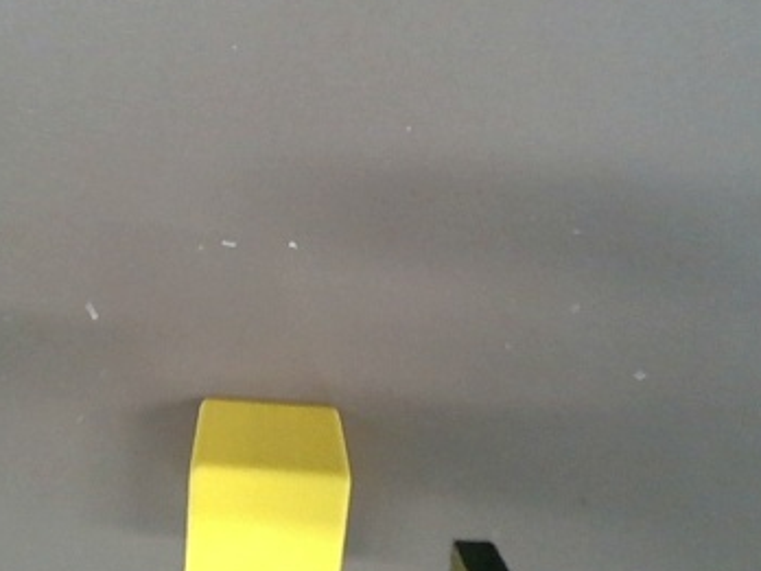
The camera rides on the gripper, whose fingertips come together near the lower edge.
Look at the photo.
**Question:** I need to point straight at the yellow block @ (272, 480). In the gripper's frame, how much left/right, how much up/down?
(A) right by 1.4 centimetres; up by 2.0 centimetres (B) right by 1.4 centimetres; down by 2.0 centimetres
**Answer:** B

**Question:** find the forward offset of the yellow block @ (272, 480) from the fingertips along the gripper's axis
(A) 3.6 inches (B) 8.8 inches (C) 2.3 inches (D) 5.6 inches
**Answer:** A

